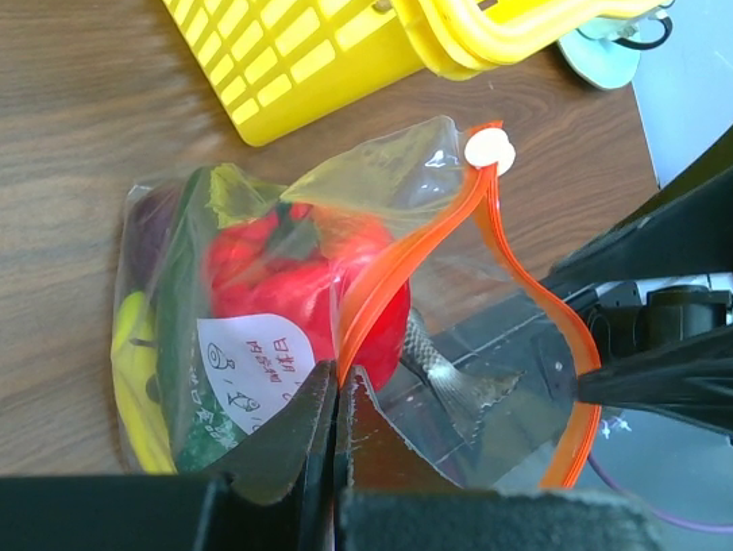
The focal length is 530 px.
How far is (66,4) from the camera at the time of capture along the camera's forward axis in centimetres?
32.4

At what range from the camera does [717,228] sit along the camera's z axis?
0.664 ft

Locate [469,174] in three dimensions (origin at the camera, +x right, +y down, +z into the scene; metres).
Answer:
(0.035, -0.034, 0.180)

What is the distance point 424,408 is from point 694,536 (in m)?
0.627

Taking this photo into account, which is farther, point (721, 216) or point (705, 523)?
point (705, 523)

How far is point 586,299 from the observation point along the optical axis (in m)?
0.577

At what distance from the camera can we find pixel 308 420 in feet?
0.330

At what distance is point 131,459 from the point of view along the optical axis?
304mm

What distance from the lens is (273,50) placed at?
27.2 centimetres

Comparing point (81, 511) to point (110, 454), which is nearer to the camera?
point (81, 511)

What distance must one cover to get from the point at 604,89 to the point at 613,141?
0.064 meters

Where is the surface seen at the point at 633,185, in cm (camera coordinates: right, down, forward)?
(34.2, -11.5, 66.8)

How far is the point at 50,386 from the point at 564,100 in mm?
571

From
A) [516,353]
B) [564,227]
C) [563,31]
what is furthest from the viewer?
[564,227]

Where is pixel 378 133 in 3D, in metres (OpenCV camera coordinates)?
(0.010, -0.120, 0.447)

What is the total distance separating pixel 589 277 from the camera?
0.225 meters

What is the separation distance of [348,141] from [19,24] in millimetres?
227

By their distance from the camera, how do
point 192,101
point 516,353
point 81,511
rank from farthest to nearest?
point 516,353 → point 192,101 → point 81,511

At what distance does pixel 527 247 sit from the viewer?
1.773 feet

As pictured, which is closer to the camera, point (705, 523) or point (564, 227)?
point (564, 227)

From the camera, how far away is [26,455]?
290 mm

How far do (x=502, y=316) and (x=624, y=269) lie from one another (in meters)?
0.293

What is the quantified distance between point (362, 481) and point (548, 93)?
23.44 inches
